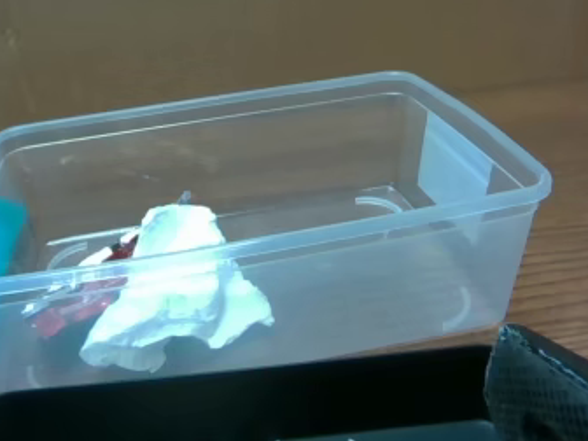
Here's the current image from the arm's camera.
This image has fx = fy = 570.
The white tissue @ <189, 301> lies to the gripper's left.
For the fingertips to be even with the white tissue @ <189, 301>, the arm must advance 156mm.
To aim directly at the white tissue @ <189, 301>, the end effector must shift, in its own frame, down.
